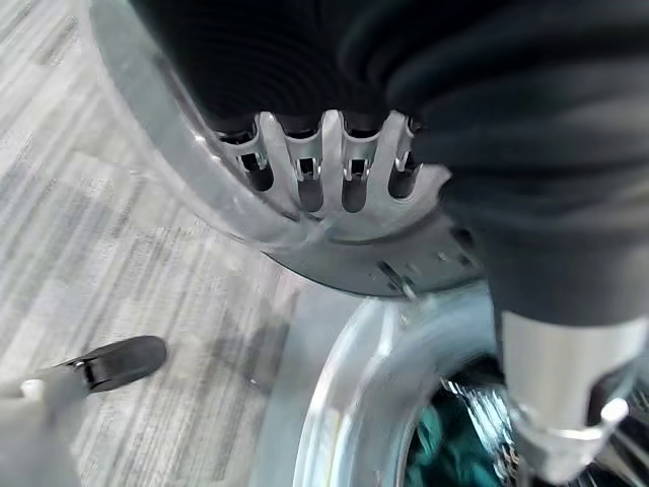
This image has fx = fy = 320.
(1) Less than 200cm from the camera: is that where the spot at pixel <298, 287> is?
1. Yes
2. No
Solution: 1
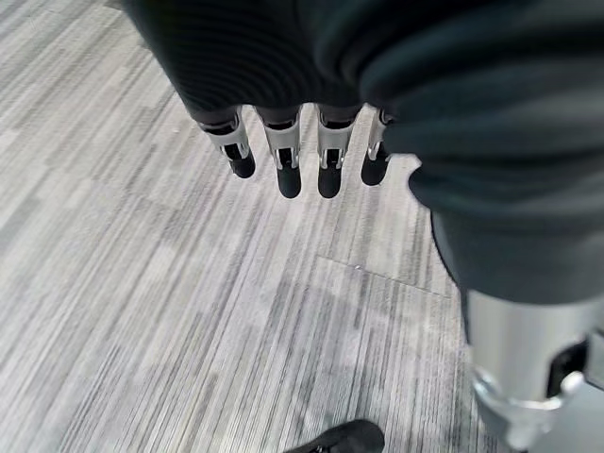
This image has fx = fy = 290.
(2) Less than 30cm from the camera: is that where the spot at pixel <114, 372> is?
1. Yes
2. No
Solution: 2
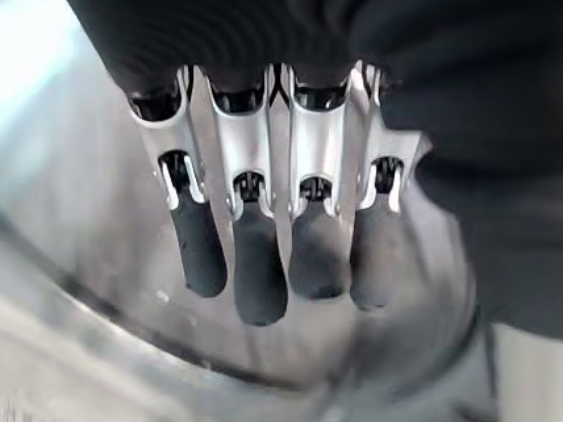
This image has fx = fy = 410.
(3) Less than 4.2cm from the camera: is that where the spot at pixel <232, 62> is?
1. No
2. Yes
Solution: 1
